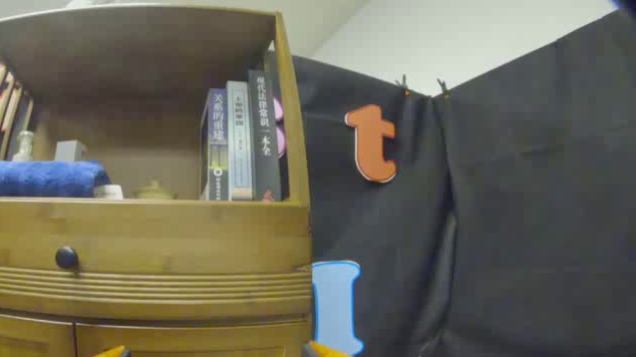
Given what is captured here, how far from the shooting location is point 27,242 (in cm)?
21.0

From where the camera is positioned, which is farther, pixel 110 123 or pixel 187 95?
pixel 187 95

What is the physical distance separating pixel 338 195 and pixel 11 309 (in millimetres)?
759

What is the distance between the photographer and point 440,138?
1093 mm

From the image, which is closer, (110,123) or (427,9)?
(110,123)

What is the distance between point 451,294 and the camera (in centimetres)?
90.2

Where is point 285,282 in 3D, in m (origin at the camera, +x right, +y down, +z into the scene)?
(-0.030, 0.120, 0.313)

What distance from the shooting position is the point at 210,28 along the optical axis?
21.33 inches

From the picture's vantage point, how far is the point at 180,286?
267 mm

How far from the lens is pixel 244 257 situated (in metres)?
0.306

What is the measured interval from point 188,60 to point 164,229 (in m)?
0.496

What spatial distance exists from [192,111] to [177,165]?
17.0cm

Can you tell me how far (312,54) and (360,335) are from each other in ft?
7.924

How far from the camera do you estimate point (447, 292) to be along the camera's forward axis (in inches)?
35.23

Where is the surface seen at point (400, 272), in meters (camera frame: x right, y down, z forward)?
(0.244, 0.280, 0.847)

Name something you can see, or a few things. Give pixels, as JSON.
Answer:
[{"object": "black cloth wall", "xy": [521, 249]}]

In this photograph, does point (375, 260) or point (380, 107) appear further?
point (380, 107)

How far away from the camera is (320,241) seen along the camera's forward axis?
2.573 feet
